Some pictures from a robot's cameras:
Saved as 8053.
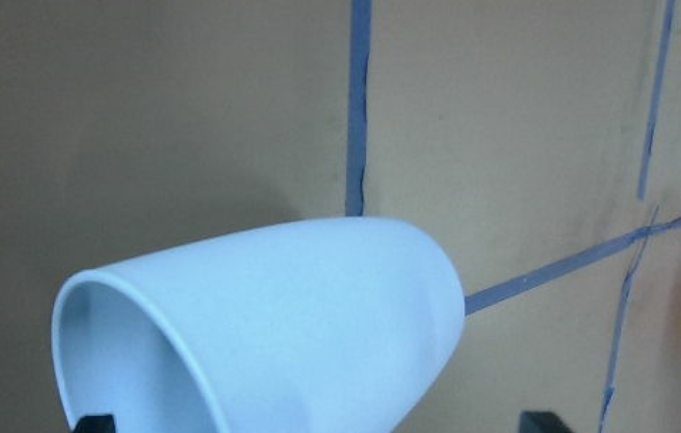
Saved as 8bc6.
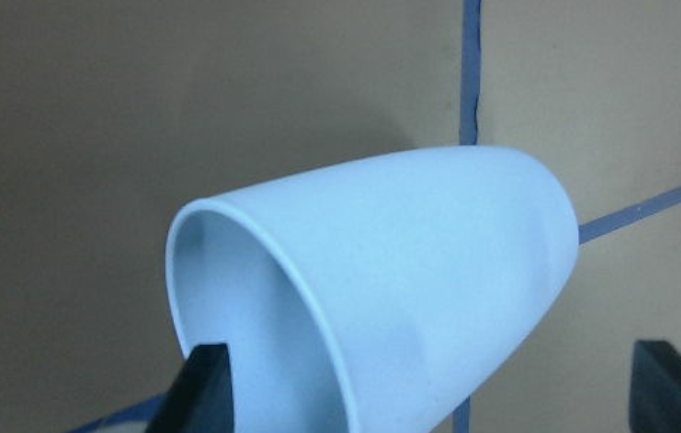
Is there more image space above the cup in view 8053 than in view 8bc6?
yes
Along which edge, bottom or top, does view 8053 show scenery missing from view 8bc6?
top
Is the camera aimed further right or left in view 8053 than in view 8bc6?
right
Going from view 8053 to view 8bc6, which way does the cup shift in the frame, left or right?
right
